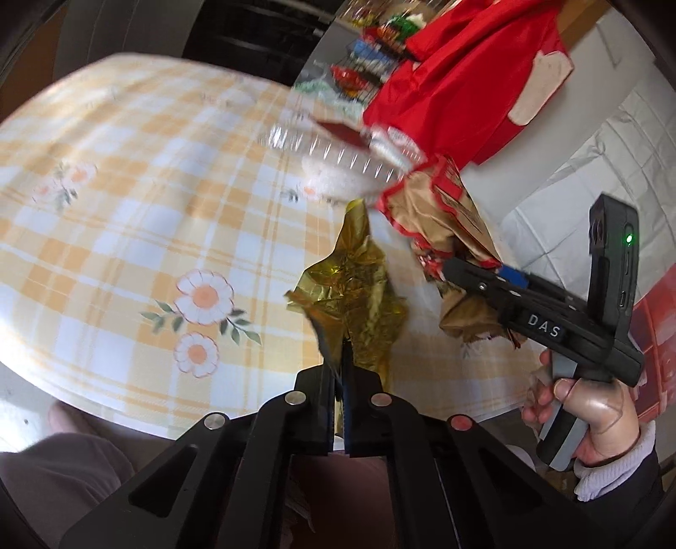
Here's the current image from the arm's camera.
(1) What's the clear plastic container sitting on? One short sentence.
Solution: It's on the table with the checked floral cloth.
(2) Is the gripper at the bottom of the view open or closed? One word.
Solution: Closed
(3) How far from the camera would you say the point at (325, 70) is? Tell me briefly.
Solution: About 1091 mm from the camera.
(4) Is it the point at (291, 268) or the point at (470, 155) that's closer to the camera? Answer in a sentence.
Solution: It looks like the point at (291, 268) is nearer.
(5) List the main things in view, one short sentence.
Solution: I can see a checked floral tablecloth, a gold foil wrapper, a clear plastic container, a crumpled brown and red packet, red fabric and a hand holding a black device marked DAS.
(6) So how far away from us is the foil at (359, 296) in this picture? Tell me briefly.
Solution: 137 mm from the camera.
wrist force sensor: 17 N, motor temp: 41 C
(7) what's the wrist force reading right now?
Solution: 17 N
